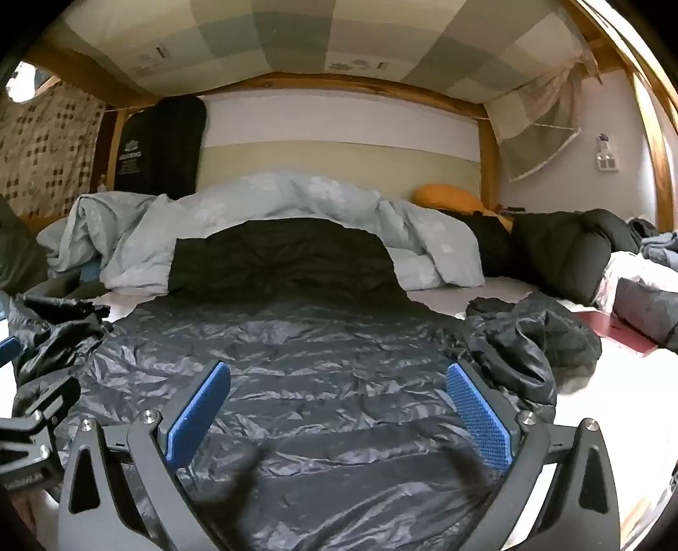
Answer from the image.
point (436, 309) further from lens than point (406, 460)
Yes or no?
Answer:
Yes
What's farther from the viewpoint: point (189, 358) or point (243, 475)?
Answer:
Point (189, 358)
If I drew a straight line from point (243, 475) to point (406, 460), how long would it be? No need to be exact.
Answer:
9 cm
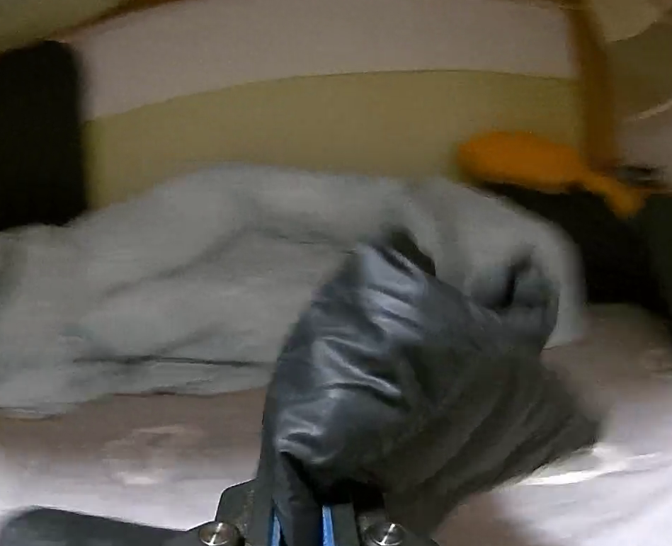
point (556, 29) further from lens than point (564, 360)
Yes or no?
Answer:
Yes
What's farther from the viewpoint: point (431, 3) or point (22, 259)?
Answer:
Point (431, 3)
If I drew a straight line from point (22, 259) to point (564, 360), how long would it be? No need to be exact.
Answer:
102 cm
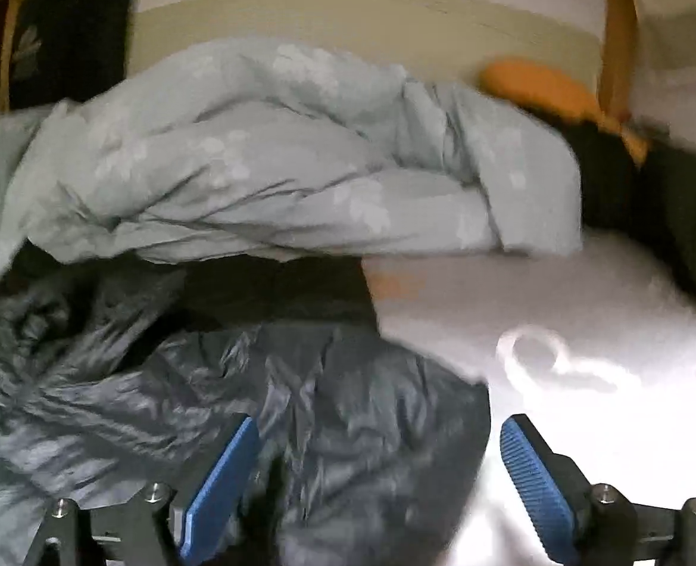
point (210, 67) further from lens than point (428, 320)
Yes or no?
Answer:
Yes
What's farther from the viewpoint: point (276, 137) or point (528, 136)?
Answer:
Point (528, 136)
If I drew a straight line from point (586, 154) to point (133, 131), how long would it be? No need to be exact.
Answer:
83 cm
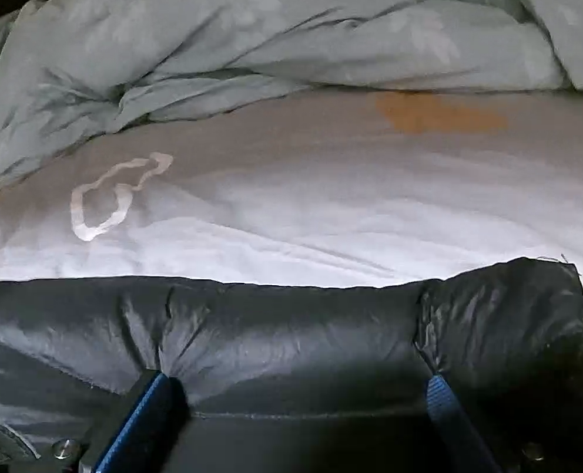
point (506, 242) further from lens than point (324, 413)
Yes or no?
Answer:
Yes
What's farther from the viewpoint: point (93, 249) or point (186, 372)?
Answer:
Point (93, 249)
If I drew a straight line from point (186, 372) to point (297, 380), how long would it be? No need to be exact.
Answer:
4 cm
